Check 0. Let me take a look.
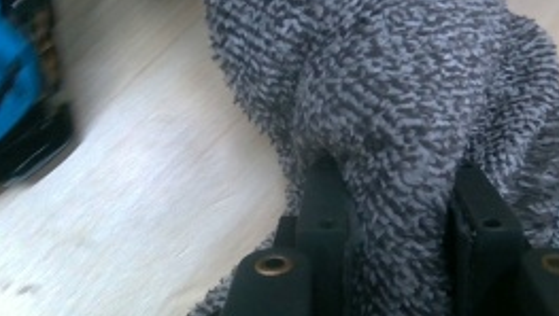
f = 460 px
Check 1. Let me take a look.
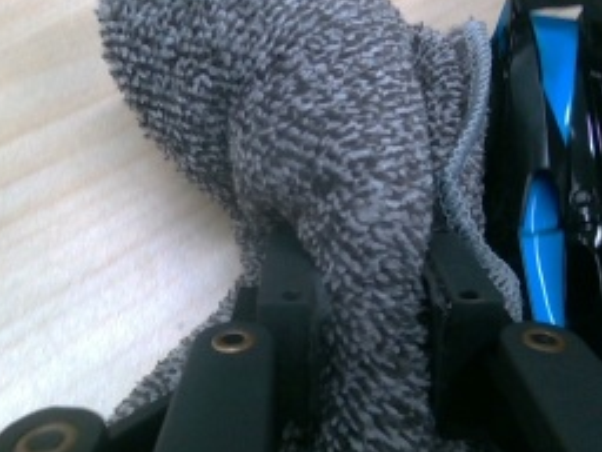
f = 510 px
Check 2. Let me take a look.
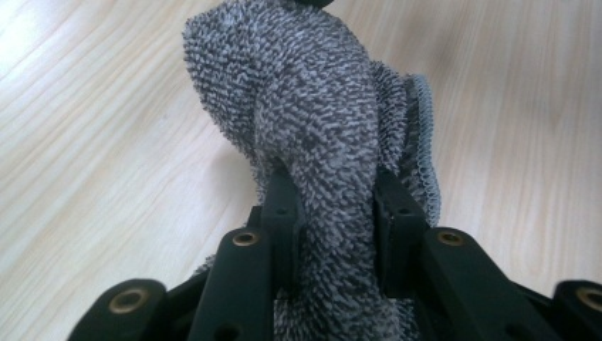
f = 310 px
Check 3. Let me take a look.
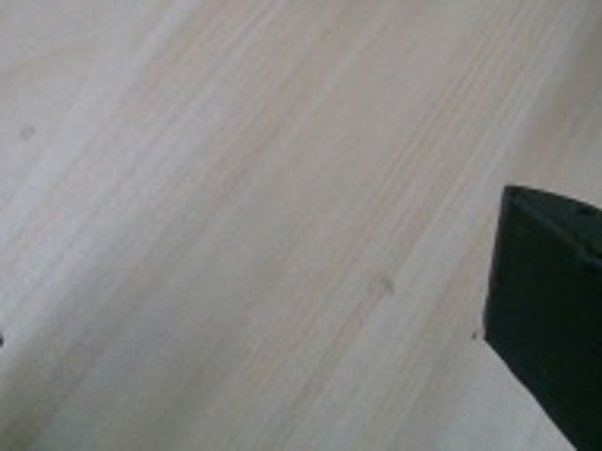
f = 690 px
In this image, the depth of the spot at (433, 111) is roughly 18.5 centimetres.
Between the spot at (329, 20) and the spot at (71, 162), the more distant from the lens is the spot at (329, 20).
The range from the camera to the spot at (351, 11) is 18.9 centimetres.
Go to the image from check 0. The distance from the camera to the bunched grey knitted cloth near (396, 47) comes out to 7.7 centimetres.
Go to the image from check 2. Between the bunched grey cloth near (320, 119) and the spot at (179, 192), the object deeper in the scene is the spot at (179, 192).
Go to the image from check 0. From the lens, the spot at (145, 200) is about 12.0 centimetres away.
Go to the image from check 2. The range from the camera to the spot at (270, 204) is 7.5 centimetres.
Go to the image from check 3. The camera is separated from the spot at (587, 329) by 7.6 centimetres.
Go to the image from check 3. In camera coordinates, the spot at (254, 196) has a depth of 15.9 centimetres.
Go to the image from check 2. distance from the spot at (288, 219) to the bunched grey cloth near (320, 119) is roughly 2.6 centimetres
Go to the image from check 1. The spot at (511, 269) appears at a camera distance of 10.3 centimetres.
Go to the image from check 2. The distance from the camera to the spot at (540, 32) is 24.4 centimetres.
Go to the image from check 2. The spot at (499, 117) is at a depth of 20.1 centimetres.
